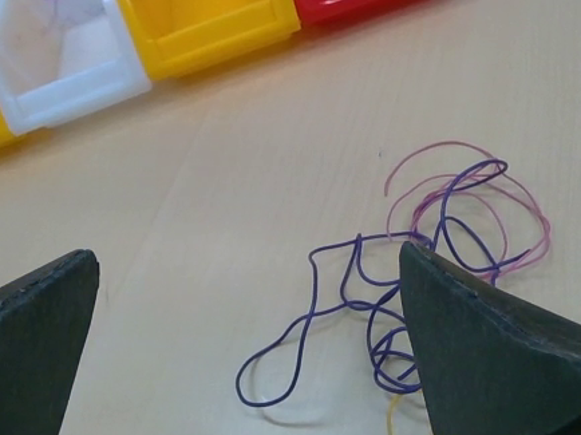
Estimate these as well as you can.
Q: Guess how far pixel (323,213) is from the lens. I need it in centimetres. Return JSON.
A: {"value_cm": 31.0}
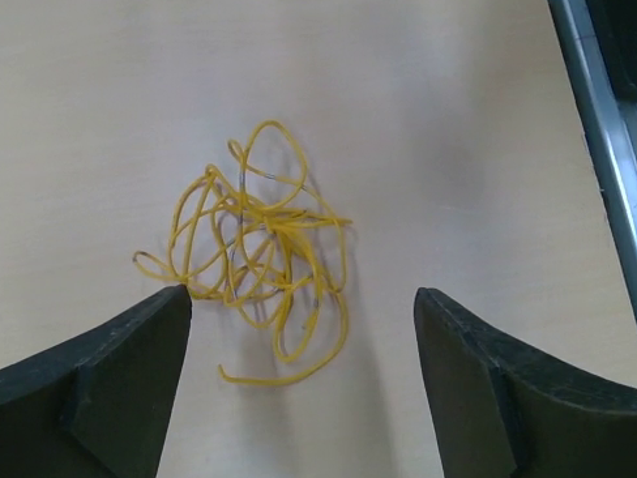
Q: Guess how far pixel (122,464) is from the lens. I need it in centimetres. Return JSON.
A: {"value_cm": 10.3}
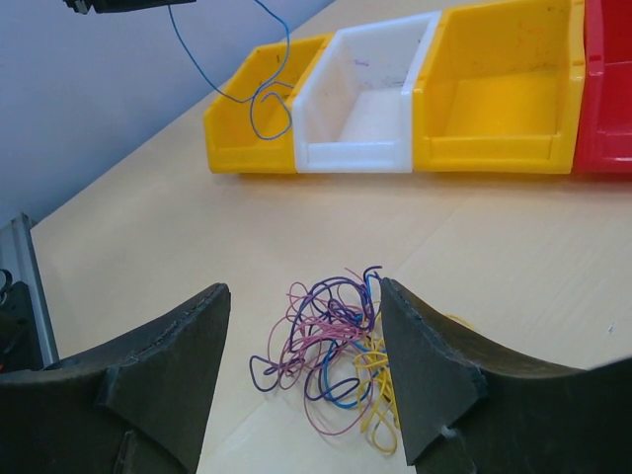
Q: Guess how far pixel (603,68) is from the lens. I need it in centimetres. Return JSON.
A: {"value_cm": 26.3}
